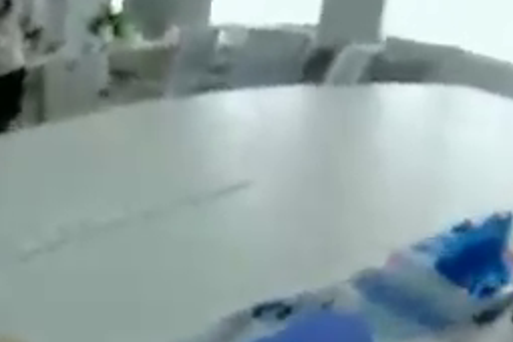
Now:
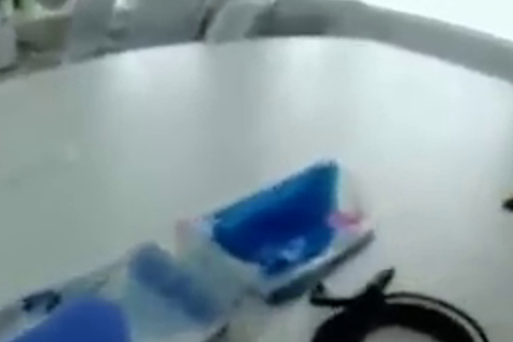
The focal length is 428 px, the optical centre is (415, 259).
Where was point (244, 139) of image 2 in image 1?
[406, 184]
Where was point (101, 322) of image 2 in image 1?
[344, 331]
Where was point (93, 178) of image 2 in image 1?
[279, 207]
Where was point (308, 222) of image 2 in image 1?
[492, 260]
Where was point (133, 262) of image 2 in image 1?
[360, 284]
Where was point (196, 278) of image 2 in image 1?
[427, 300]
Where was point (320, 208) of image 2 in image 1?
[500, 248]
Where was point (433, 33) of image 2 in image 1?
out of view
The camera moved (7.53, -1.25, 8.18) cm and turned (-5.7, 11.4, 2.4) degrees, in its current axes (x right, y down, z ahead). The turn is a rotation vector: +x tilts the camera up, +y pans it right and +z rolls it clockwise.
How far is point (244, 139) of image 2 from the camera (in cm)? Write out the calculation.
In image 1: (406, 184)
Lens distortion: too large to triangulate
Estimated depth ≈ 47.5 cm
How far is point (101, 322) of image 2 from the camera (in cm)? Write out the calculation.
In image 1: (344, 331)
Lens distortion: too large to triangulate
Estimated depth ≈ 19.3 cm
